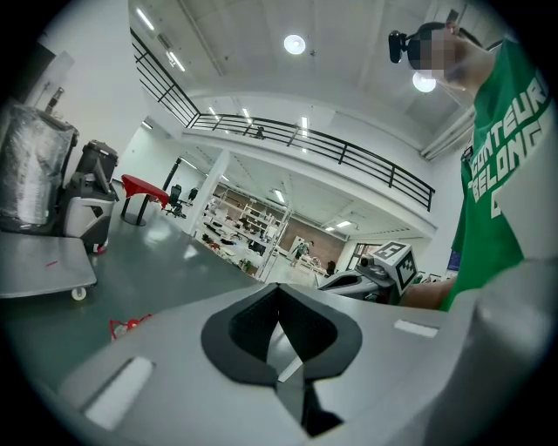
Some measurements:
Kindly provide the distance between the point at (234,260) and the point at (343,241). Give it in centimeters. approx 603cm
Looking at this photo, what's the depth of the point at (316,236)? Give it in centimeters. Somewhere near 708cm.
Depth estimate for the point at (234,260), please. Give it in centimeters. Roughly 308cm.
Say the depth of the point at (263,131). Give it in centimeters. Estimated at 320cm.
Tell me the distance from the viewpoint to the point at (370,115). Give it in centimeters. It's about 265cm away.
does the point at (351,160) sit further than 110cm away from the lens yes
